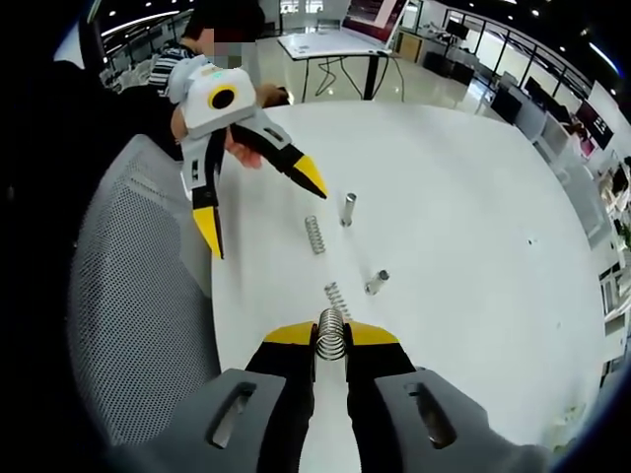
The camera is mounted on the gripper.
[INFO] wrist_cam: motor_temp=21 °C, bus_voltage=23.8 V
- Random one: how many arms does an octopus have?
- An octopus has eight arms.
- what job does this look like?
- Picking up small metal springs
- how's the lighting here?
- Bright indoor light
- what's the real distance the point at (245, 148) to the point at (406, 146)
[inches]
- 12.6 inches
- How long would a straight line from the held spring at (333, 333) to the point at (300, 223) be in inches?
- 7.6 inches
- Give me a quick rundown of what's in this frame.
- A gripper with yellow tips is holding a metal coil spring over a white table, with two more springs and two small metal cylinders on the surface. A second, similar gripper is held by a person at the upper left, near a grey mesh chair. Behind it is a bright open office with desks, screens and large windows.
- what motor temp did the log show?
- 21 °C
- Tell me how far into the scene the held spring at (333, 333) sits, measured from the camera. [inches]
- 4.5 inches
